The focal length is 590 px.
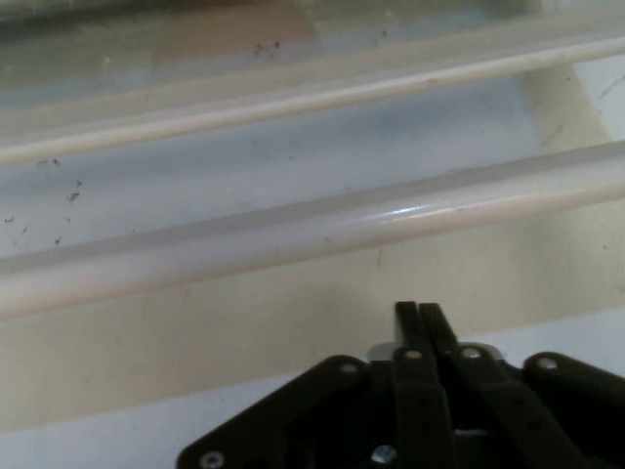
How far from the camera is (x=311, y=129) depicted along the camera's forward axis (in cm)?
35.2

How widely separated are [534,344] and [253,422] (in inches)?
7.72

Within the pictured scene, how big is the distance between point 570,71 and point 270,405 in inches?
12.86

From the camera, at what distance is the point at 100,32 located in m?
0.406

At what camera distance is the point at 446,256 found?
301mm

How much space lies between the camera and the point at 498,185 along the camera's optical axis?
0.211 metres

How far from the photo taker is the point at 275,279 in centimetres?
29.8

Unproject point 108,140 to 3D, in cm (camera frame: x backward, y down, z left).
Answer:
(-17.4, -2.8, 6.0)

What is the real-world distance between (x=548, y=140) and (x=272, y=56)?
178 millimetres

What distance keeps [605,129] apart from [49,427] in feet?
1.075

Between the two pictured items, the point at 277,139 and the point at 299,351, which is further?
the point at 277,139

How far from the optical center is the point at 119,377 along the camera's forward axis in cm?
27.5

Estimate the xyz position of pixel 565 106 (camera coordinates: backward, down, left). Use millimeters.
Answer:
(-351, -75, -149)

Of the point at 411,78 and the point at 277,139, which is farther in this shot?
the point at 277,139

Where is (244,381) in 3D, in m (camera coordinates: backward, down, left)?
(-0.270, 0.067, 0.031)

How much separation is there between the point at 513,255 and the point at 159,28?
0.906ft

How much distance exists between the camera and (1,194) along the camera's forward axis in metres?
0.337

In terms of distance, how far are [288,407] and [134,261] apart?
107 millimetres

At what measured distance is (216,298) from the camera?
0.294 m

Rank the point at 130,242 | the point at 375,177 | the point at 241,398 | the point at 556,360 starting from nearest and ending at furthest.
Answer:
the point at 556,360 → the point at 130,242 → the point at 241,398 → the point at 375,177

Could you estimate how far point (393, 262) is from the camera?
301mm

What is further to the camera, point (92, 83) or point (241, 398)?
point (92, 83)

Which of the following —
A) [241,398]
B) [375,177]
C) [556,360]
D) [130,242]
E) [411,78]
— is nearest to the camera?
[556,360]
